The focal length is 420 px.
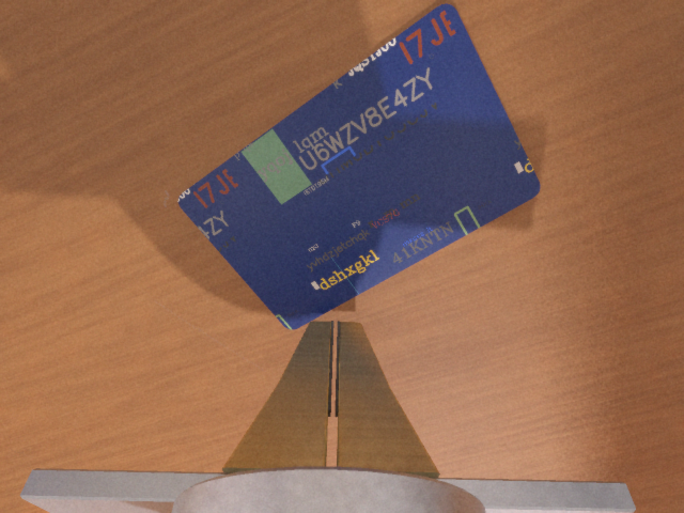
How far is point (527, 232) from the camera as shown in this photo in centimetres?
11.9

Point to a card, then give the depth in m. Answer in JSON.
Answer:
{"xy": [367, 175], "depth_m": 0.112}

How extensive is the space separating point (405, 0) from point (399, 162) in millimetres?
37

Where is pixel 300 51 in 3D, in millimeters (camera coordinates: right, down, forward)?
(-10, -49, 100)

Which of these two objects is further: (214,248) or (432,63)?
(214,248)

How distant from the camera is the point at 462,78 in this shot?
0.101m

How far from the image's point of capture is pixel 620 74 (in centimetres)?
10.0

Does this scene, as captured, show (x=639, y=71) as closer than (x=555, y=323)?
Yes

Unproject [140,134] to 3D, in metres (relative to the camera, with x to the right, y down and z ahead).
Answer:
(-0.053, -0.032, 0.110)

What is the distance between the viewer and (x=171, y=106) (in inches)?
4.19

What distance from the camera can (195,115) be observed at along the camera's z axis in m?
0.107

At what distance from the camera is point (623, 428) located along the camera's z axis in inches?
5.93

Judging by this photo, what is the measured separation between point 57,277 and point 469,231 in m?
0.126

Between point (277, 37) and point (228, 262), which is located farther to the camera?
point (228, 262)

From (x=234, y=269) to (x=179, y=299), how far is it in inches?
0.88

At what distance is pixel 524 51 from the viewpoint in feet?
0.324

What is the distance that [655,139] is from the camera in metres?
0.106
